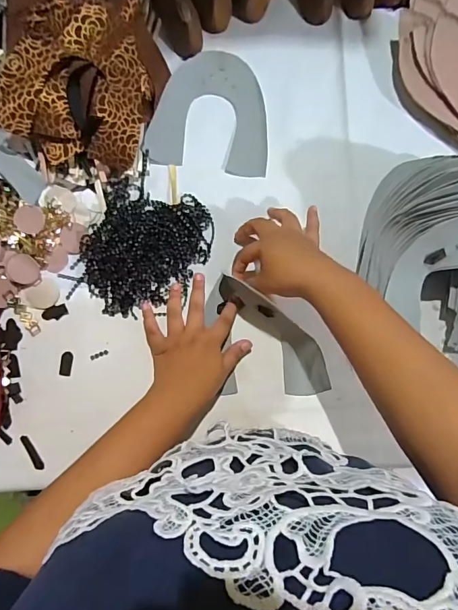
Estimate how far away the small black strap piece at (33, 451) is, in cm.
46.1
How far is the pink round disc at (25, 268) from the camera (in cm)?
47.7
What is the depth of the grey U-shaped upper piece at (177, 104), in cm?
52.1
